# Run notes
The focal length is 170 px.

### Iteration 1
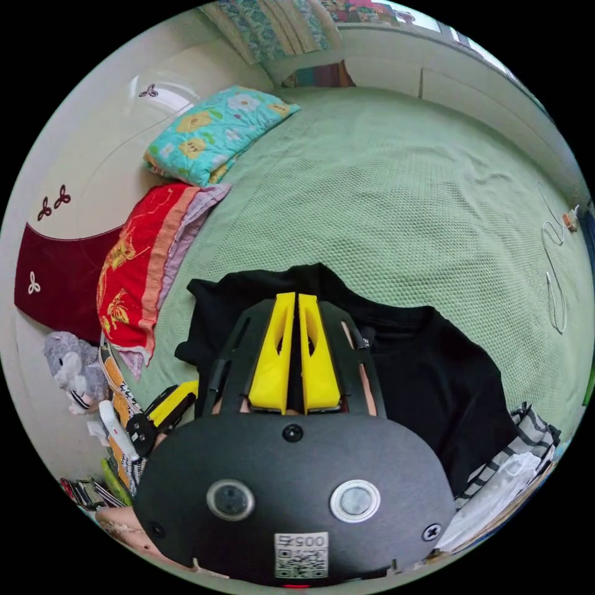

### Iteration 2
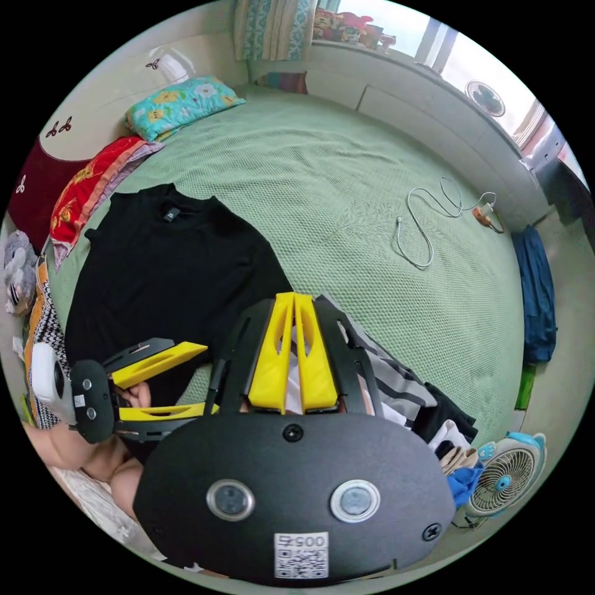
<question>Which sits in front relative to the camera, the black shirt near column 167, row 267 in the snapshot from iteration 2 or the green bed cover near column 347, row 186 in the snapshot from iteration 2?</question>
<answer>the black shirt</answer>
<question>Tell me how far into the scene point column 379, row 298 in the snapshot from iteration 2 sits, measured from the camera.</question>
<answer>252 mm</answer>
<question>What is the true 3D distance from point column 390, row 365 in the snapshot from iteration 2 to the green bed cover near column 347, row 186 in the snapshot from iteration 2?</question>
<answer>369 mm</answer>
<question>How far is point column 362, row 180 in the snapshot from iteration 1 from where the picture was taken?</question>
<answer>254 mm</answer>
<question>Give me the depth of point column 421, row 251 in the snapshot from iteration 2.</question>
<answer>299 mm</answer>
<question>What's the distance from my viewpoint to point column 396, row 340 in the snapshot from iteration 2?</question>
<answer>236 mm</answer>
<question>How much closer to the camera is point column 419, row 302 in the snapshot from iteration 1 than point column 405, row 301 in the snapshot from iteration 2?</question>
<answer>70 mm</answer>
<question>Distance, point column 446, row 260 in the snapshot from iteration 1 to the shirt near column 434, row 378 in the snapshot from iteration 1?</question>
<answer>157 mm</answer>
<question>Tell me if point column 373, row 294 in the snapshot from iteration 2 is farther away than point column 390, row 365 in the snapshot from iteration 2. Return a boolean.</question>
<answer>true</answer>
